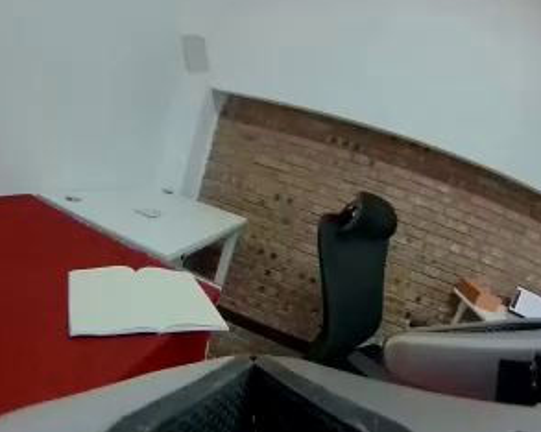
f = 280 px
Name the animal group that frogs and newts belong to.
Amphibians
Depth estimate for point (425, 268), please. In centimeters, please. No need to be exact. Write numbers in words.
one hundred fifty-six centimetres
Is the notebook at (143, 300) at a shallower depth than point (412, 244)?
yes
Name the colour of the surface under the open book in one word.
Red
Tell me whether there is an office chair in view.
Yes, there is.
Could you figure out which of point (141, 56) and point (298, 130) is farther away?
point (298, 130)
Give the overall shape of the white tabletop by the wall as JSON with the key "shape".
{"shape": "rectangular"}
